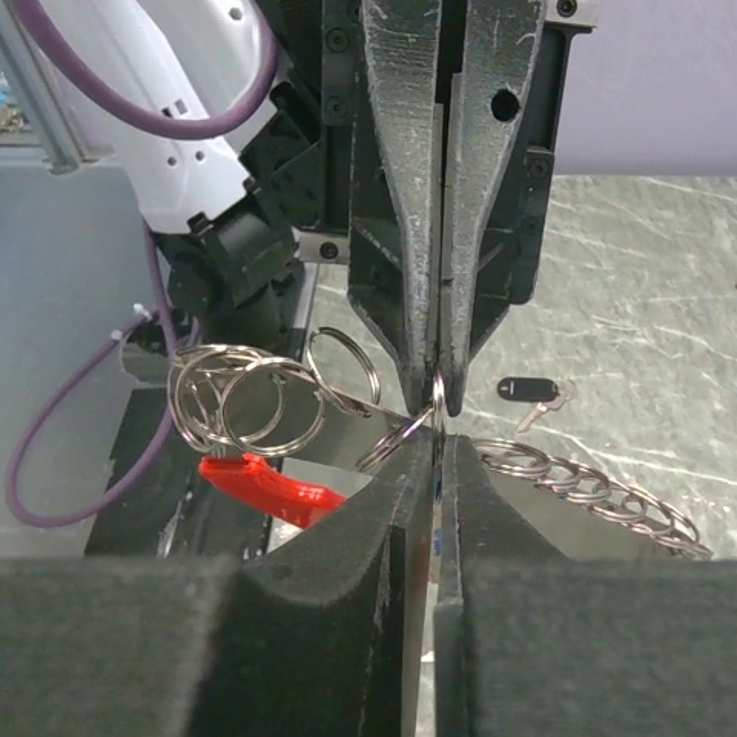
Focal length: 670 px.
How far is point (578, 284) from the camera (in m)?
0.624
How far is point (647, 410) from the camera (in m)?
0.531
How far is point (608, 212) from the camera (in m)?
0.691
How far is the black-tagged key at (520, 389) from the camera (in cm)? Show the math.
True size ≈ 4.9 cm
Edges: (497, 388), (559, 392)
Size in pixels = √((559 − 497)² + (392 − 388)²) = 62 px
Distance = focal length × true size / size in pixels = 670 × 4.9 / 62 = 53.0 cm
